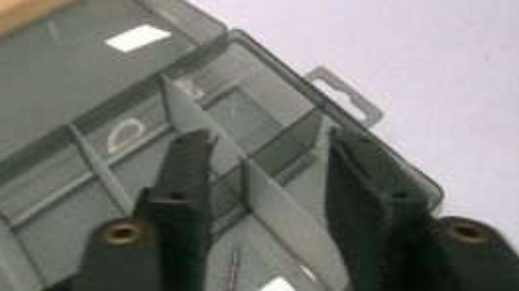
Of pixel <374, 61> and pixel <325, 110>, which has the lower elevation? pixel <374, 61>
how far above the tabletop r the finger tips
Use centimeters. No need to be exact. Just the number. 9
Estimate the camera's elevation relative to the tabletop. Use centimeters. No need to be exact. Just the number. 19
